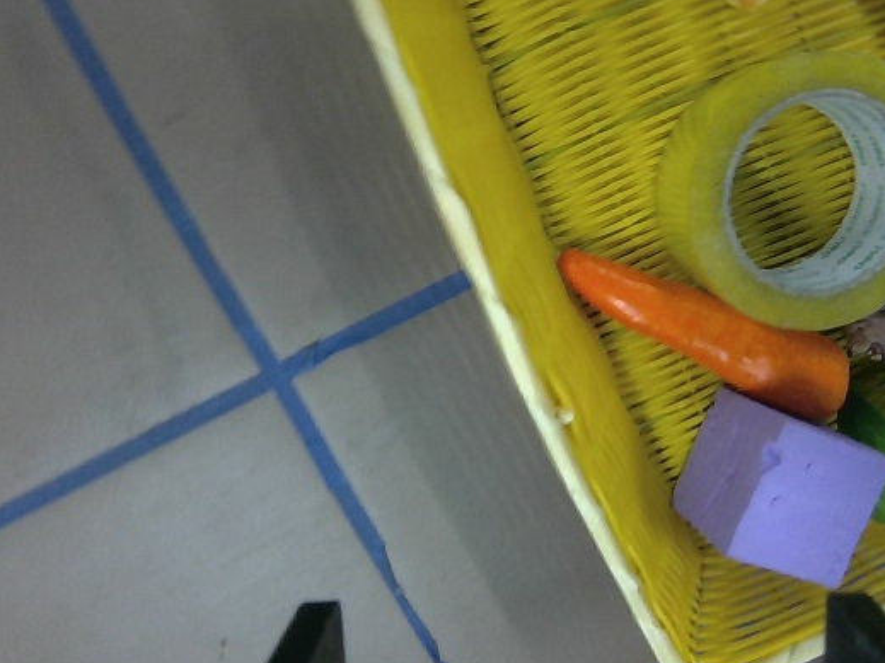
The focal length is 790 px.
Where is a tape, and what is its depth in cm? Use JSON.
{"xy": [882, 113], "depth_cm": 31.3}
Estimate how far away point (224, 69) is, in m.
0.336
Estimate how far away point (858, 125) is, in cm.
33.4
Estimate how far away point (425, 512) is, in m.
0.392
